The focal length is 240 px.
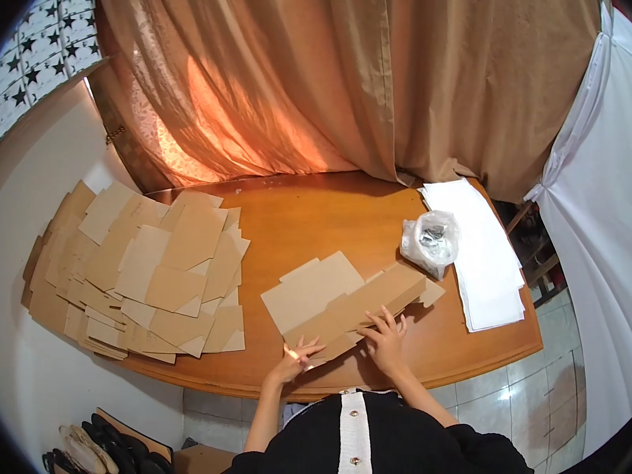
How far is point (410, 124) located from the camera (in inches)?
27.23

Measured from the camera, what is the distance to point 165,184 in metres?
0.931

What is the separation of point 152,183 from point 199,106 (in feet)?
1.703

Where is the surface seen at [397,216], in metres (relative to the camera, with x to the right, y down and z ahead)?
(0.271, -0.067, 0.776)

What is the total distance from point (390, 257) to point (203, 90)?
77.8 centimetres

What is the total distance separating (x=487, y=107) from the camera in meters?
0.596

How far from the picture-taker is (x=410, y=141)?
0.746 metres

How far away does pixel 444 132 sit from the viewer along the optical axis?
2.311 feet

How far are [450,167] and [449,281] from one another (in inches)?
18.88

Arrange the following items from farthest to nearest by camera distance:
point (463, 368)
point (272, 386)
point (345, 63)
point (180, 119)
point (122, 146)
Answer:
point (122, 146) > point (180, 119) > point (345, 63) > point (463, 368) > point (272, 386)

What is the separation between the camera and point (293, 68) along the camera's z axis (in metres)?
0.541

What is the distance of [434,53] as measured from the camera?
444 millimetres

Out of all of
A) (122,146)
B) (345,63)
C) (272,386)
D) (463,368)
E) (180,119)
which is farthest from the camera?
(122,146)

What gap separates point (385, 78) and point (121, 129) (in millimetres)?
1002

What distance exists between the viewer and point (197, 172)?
92.7 cm

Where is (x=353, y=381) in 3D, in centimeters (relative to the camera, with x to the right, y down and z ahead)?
(8.5, 35.0, 50.6)

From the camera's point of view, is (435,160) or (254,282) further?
(435,160)

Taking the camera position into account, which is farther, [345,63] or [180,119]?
[180,119]

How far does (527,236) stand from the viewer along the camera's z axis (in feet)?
4.533

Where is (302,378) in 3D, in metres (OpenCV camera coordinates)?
(-0.037, 0.346, 0.525)

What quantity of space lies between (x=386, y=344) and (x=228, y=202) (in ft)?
2.326

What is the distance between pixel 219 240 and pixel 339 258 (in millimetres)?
387
